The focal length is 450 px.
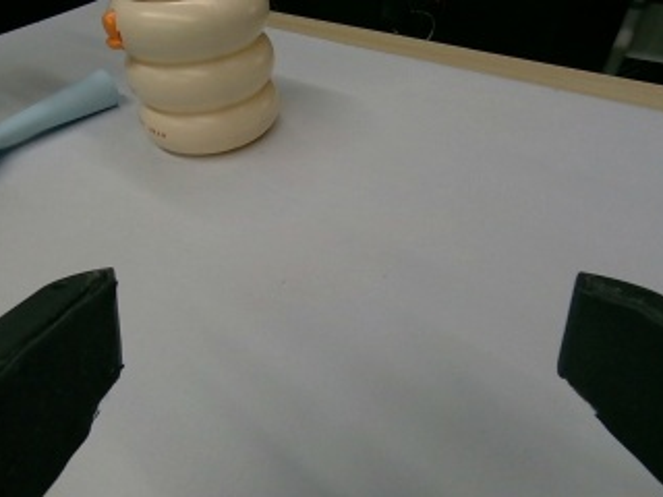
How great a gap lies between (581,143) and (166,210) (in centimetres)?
27.2

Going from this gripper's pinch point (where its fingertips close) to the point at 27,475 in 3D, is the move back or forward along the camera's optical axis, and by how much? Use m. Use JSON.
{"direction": "back", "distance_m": 0.055}

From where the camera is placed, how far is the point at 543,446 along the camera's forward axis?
0.169 meters

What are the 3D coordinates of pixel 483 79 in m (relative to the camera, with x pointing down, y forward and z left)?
(-0.139, 0.382, -0.125)

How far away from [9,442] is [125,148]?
30.9cm

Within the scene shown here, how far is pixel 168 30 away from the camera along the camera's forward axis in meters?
0.248

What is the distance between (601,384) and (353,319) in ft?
0.434

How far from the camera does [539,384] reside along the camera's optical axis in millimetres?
187

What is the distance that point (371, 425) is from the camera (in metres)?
0.175

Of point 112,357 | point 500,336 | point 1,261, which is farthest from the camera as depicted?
point 1,261

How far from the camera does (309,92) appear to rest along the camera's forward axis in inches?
14.89

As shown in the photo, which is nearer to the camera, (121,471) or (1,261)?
(121,471)

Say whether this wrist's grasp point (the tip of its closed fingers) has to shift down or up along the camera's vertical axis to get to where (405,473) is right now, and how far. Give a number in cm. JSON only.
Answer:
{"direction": "down", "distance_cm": 7.3}

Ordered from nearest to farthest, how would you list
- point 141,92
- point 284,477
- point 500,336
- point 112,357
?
point 112,357 → point 284,477 → point 500,336 → point 141,92

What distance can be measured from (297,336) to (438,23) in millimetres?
1758

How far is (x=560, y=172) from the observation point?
28.8cm

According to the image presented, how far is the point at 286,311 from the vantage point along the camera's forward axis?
0.214m

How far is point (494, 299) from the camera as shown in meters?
0.218

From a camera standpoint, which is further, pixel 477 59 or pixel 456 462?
pixel 477 59

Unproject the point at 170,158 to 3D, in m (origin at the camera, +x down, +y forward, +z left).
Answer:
(-0.064, 0.313, 0.115)

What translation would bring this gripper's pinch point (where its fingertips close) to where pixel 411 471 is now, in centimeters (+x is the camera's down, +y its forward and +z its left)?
(7.3, 5.0, -2.9)

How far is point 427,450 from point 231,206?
17.4 centimetres

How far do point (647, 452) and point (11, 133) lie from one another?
15.70 inches

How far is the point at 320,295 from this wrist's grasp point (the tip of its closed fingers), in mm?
110

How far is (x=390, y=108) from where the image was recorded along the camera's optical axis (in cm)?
35.2

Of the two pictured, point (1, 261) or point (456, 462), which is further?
point (1, 261)

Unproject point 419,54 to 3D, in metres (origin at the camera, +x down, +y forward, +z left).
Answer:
(-0.201, 0.474, -0.090)
